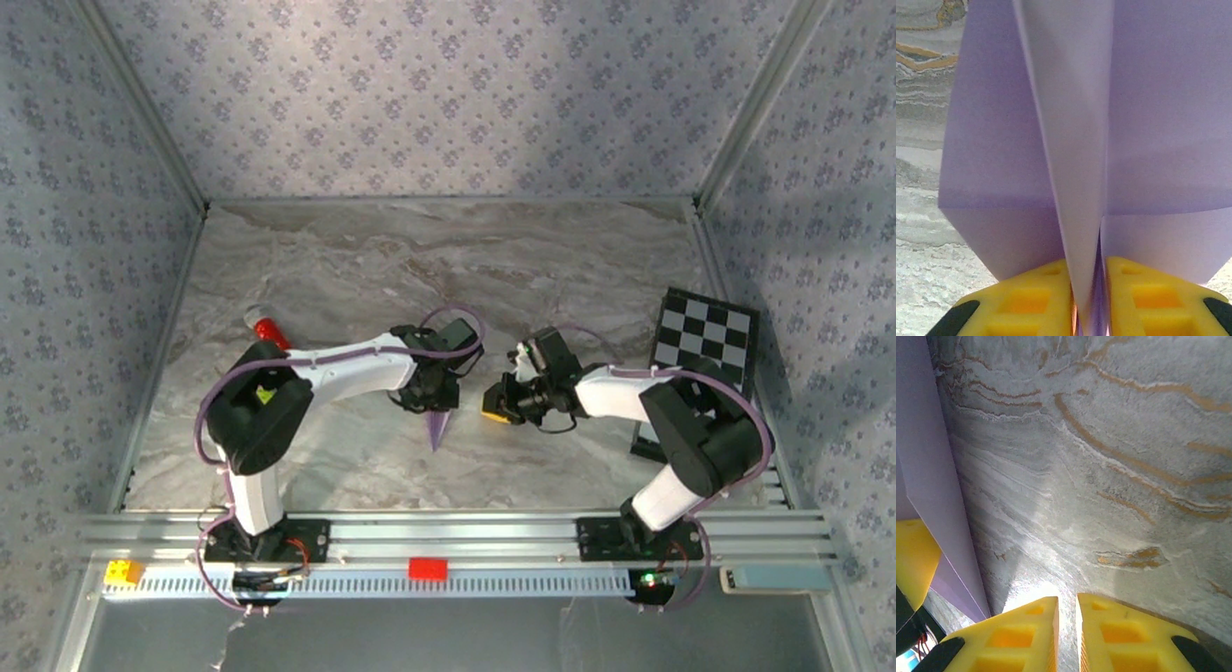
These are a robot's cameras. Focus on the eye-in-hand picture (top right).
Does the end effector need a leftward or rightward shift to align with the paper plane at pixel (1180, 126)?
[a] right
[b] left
a
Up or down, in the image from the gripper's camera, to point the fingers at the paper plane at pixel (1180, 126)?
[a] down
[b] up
b
